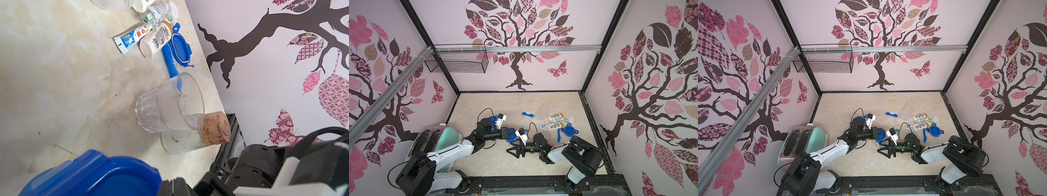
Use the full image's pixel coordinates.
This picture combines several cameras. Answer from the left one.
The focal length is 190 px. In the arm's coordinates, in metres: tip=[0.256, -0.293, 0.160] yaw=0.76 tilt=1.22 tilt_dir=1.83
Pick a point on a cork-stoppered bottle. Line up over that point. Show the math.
Cork-stoppered bottle: at (215, 127)
Spot straight below the gripper: (40, 192)
Offset right in the picture ≈ 0.188 m
Offset up in the picture ≈ 0.085 m
Picture right, in the arm's axes = (cos(yaw), sin(yaw)) = (cos(0.76), sin(0.76)) = (0.725, 0.689)
Picture up, in the arm's axes = (-sin(yaw), cos(yaw)) = (-0.689, 0.725)
Move = offset right × picture right + offset up × picture up = 0.188 × (0.725, 0.689) + 0.085 × (-0.689, 0.725) = (0.078, 0.191) m
New position = tip + move = (0.256, -0.293) + (0.078, 0.191) = (0.334, -0.102) m
Distance to move = √(0.078² + 0.191²) = 0.206 m
Lined up already (within 0.02 m)? 0.206 ≥ 0.02, so no
